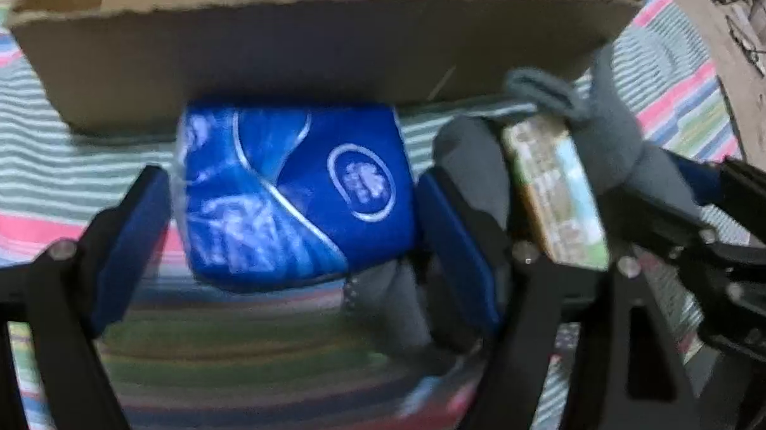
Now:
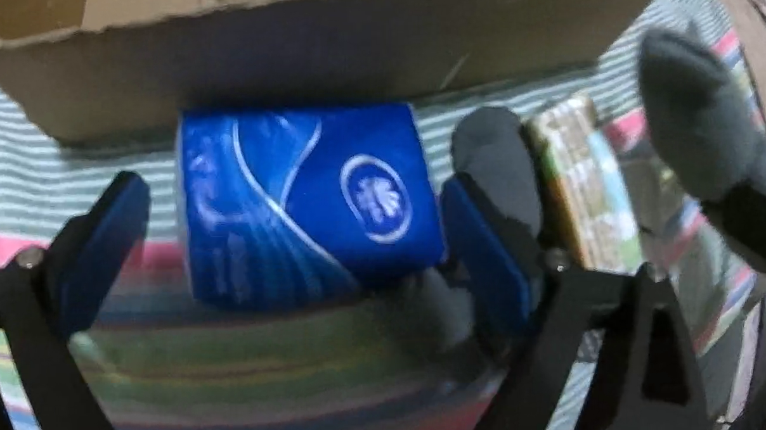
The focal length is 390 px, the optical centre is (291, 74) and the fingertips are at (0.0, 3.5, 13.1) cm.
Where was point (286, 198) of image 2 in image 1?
[279, 178]
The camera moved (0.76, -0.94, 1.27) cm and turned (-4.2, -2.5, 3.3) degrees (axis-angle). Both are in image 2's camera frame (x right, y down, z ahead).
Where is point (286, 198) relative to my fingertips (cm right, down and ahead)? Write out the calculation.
In image 1: (279, 178)
Lens distortion: small
Without the rotation = (279, 178) rotated by (4.2, 2.5, -3.3) degrees = (301, 148)
Disparity in y = 148 - 198 = -50 px
Pixels from centre = 148 - 74 = 74 px
Depth = (focal length * move down - pixels from centre * move ahead) / disparity = (390 * (-0.94) - 74 * 1.27) / (-50) = (-366.6 - 93.98) / (-50) = -460.58 / (-50) = 9.2 cm
Right of the camera ~ -0.1 cm
Down from the camera ~ 3.1 cm
Offset = (right, down, depth) - fingertips = (-0.1, 3.1, 9.2) - (0.0, 3.5, 13.1) = (-0.1, -0.4, -3.9) cm
Between the fingers? maybe
